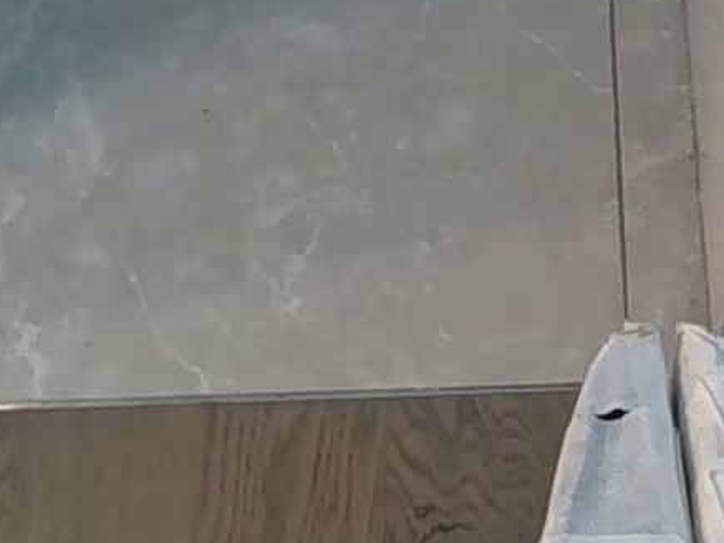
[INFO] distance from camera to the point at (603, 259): 0.80 metres.
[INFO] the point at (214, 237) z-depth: 0.87 metres.
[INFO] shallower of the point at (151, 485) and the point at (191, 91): The point at (151, 485).
